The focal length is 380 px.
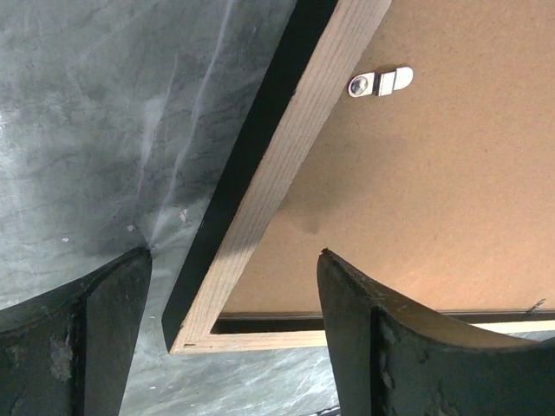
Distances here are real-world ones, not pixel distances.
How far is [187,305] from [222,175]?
2.24 inches

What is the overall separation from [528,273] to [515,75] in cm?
18.7

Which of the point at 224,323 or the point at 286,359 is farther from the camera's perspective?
the point at 286,359

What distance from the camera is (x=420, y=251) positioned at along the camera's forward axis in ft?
0.681

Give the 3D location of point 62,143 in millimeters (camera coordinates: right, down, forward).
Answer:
(-65, -20, 108)

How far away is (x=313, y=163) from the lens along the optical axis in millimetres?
140

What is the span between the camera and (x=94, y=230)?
0.131m

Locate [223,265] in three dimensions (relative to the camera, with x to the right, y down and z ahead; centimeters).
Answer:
(-2.1, 2.2, 14.1)

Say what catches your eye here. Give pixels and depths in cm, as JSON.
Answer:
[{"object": "brown backing board", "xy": [469, 191], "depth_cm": 18.8}, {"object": "small metal turn clip", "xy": [381, 81], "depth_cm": 12.5}, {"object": "table", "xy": [28, 130], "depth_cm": 10.2}]

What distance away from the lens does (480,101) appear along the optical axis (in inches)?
5.97

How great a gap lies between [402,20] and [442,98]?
41mm

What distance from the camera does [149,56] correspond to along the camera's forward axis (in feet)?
0.338

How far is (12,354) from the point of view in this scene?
0.059m

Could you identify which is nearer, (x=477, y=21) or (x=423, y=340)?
(x=423, y=340)

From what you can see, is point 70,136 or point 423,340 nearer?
point 423,340

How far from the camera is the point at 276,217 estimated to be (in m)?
0.150

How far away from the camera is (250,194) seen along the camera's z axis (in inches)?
4.90

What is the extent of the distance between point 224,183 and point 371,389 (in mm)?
81
